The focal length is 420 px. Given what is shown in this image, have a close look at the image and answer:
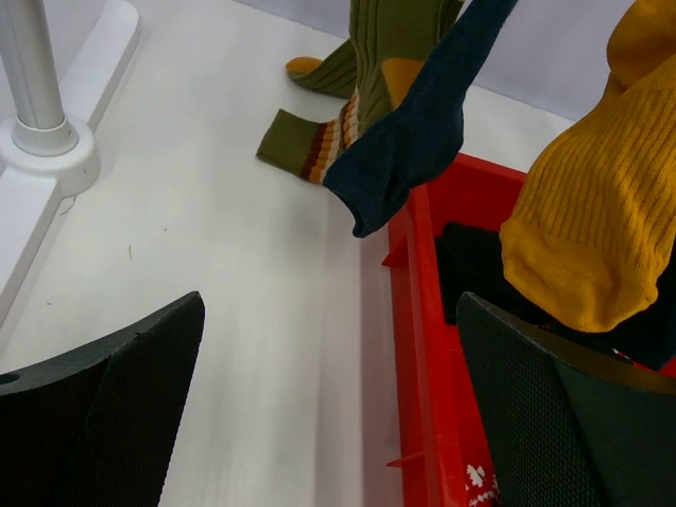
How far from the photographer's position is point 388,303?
1.040 feet

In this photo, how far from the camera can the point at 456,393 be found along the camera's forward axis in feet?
0.85

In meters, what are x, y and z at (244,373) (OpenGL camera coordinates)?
(-0.058, -0.072, -0.254)

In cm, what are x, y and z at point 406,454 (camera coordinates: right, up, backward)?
(4.0, -11.9, -24.7)

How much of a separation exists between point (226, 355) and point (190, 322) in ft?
0.42

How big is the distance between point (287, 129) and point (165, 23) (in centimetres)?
17.7

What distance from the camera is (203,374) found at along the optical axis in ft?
0.81

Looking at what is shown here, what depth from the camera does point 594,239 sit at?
16.0cm

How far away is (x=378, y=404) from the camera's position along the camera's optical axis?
271mm

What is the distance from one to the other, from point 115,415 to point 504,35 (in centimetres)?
60.4

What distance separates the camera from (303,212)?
0.34 meters

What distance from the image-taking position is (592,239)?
0.16 m

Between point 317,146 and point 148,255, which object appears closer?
point 148,255

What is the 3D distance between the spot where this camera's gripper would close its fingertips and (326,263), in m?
0.17

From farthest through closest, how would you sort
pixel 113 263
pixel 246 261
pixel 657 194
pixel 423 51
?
pixel 246 261, pixel 113 263, pixel 423 51, pixel 657 194

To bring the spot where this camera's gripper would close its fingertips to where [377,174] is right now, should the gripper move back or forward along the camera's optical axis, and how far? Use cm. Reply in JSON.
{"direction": "forward", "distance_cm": 6.9}

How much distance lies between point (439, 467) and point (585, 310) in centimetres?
9.3

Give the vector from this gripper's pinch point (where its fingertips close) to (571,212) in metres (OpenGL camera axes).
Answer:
(0.098, 0.036, -0.018)

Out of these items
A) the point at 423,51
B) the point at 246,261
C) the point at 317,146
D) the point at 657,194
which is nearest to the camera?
the point at 657,194

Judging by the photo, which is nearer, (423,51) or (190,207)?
(423,51)

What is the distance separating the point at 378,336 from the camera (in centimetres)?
29.9

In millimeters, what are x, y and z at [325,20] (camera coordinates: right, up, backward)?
(-16, 294, -514)

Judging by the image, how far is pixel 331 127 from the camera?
0.39 metres

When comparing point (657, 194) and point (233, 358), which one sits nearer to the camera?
point (657, 194)

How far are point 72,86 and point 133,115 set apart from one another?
0.148 ft

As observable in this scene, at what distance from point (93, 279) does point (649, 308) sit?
31.0 centimetres

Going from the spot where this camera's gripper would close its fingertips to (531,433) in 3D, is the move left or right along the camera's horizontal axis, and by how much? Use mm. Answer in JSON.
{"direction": "right", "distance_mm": 48}
